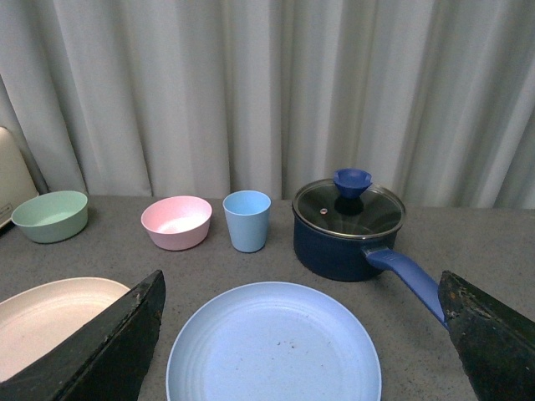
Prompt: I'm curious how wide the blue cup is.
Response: ~6.7 cm

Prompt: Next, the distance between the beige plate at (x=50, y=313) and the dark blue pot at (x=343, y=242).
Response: ~40.0 cm

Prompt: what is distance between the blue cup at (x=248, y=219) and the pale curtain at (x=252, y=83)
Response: ~26.1 cm

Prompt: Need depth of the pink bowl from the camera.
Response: ~62.3 cm

